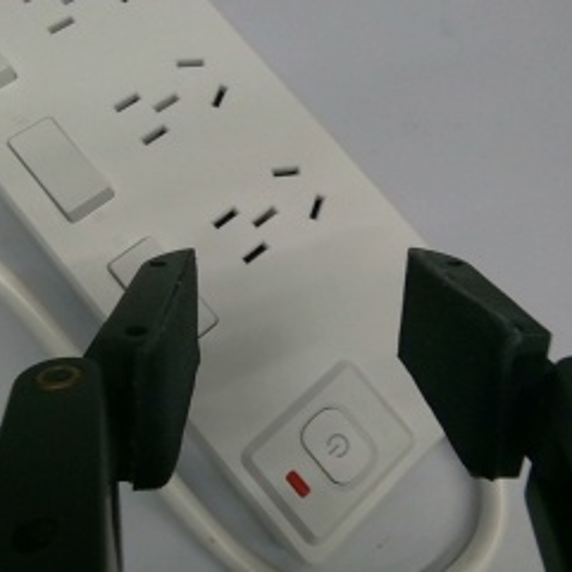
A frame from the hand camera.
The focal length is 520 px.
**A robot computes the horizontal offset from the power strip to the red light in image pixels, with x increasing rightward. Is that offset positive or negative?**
positive

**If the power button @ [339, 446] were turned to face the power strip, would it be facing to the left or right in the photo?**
left

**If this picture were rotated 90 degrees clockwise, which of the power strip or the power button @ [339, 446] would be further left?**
the power button

